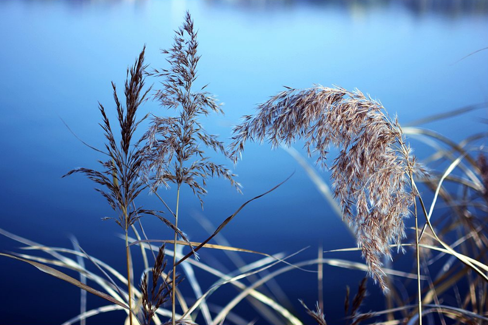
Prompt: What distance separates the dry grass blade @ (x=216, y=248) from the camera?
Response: Close to 83.7 centimeters.

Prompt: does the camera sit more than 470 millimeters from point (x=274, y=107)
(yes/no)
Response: yes

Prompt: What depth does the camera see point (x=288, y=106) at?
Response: It's about 82.9 centimeters away.

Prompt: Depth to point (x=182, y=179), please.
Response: I'd estimate 83.1 centimeters.

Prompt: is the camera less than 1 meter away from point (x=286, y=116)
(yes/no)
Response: yes

